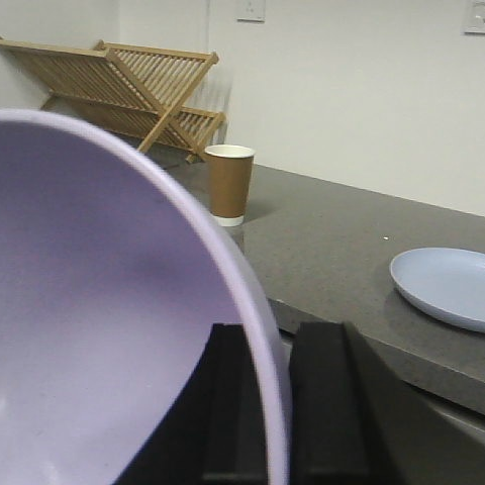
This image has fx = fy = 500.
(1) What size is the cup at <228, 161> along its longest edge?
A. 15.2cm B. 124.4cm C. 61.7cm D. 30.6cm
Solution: A.
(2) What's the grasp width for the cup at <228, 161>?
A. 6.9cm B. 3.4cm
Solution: A.
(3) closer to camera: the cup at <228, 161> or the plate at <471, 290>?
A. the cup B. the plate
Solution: B.
